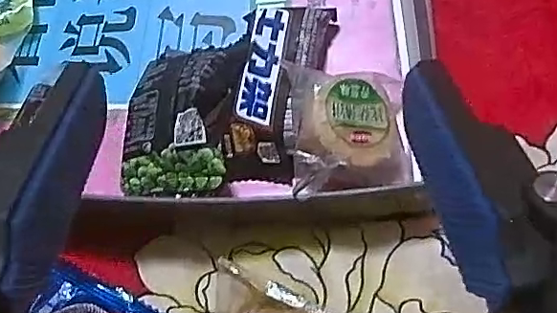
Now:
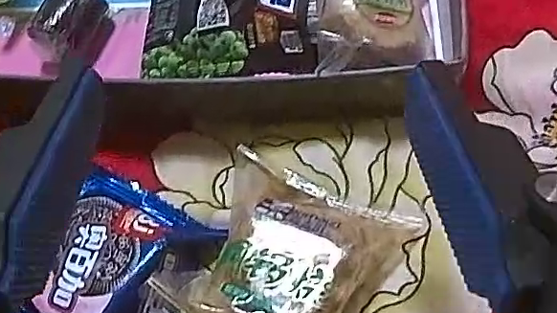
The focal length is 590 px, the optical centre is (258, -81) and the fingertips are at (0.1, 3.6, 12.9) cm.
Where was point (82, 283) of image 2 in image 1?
out of view
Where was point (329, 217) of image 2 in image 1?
out of view
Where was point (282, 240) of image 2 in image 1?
out of view
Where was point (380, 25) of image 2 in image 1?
[355, 144]
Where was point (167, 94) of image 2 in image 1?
[147, 205]
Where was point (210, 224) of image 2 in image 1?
out of view
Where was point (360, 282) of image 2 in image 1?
out of view
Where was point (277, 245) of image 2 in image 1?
out of view
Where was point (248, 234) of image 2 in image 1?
out of view
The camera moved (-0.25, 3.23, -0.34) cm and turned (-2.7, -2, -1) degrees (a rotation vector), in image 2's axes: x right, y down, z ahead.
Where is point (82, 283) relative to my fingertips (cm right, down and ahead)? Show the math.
Match in image 1: out of view, so can't triangulate
Estimated depth ≈ 15.4 cm
Right of the camera ≈ -5.5 cm
Down from the camera ≈ 11.5 cm
Offset = (right, down, depth) - fingertips = (-5.5, 11.5, 15.4) - (0.1, 3.6, 12.9) = (-5.6, 7.9, 2.5) cm
Would closing now pinch that exact spot? no
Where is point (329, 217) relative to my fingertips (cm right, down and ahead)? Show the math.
Match in image 1: out of view, so can't triangulate
Estimated depth ≈ 15.9 cm
Right of the camera ≈ 2.1 cm
Down from the camera ≈ 8.9 cm
Offset = (right, down, depth) - fingertips = (2.1, 8.9, 15.9) - (0.1, 3.6, 12.9) = (2.0, 5.3, 3.0) cm
Would closing now pinch that exact spot? no
